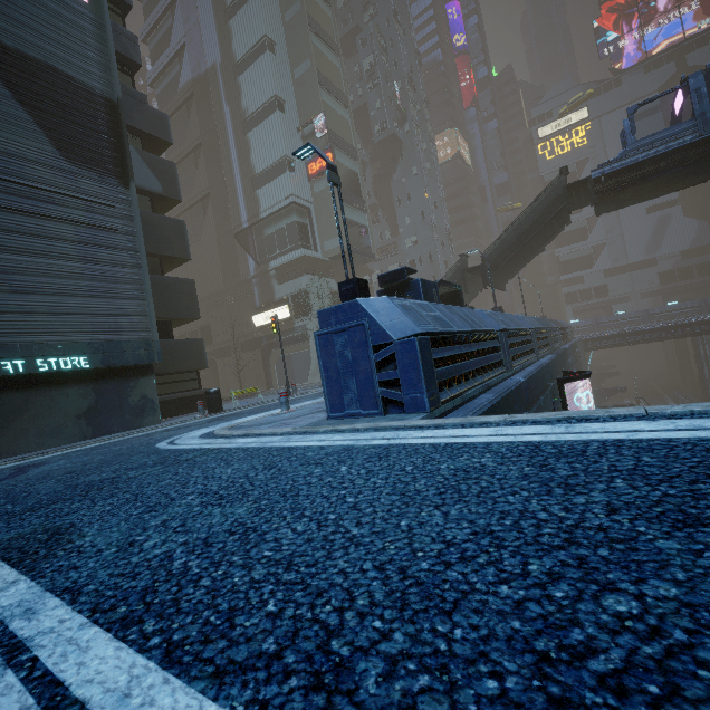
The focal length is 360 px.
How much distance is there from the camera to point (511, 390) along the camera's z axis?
8.23 m

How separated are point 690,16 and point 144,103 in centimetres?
9688

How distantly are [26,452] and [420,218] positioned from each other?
47.3 m

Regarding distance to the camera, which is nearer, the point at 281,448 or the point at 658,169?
the point at 281,448

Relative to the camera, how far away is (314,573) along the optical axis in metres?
1.60

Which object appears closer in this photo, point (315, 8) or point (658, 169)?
point (658, 169)

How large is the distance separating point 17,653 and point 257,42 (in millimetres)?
47124

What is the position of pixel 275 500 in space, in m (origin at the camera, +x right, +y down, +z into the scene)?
(-0.59, 1.08, 2.65)

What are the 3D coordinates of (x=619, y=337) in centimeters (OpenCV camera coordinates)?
(3009, -195, 4077)

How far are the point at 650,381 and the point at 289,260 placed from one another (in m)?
78.1

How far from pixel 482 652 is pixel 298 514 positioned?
148 centimetres

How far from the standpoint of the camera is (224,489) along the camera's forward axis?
3169mm

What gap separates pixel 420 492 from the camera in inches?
91.3

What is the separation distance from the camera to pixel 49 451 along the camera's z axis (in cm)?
944

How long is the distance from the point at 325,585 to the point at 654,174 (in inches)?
1012

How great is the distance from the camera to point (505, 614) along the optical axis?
1.16 meters

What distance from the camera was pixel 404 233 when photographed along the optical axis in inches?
1956

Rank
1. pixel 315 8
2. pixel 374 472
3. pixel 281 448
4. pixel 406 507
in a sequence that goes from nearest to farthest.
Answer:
1. pixel 406 507
2. pixel 374 472
3. pixel 281 448
4. pixel 315 8

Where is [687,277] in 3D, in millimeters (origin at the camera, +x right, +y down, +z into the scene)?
(61780, -14406, 66549)

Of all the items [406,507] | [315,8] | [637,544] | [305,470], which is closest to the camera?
[637,544]

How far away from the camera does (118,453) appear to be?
270 inches

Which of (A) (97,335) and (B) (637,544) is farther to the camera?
(A) (97,335)

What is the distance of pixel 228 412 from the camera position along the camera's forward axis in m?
13.7
